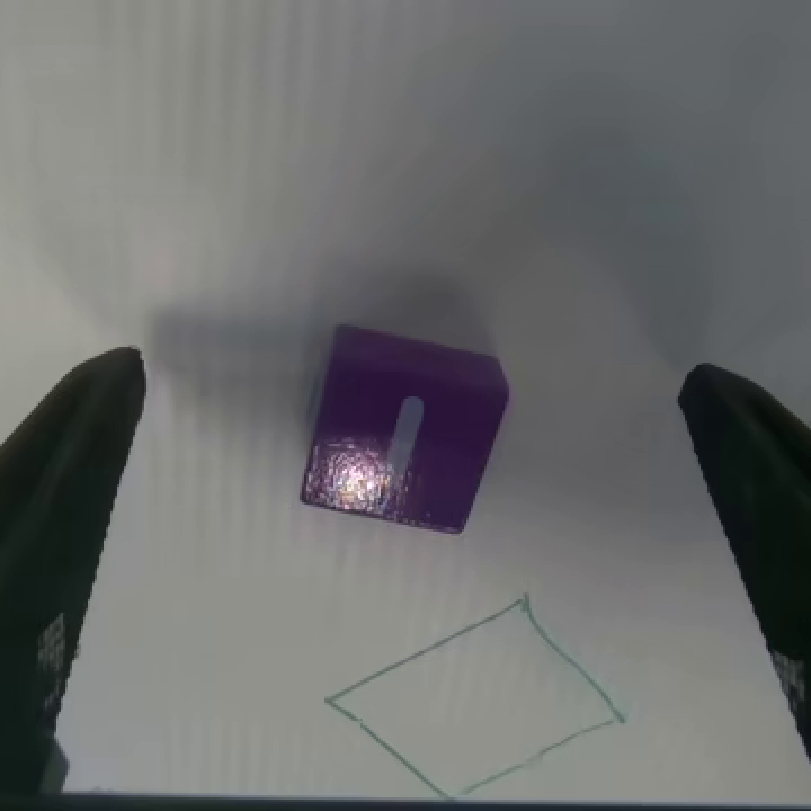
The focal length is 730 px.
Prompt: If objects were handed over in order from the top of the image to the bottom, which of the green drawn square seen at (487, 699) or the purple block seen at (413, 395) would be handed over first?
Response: The purple block

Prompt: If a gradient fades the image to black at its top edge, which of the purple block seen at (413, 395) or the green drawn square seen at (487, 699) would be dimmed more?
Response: The purple block

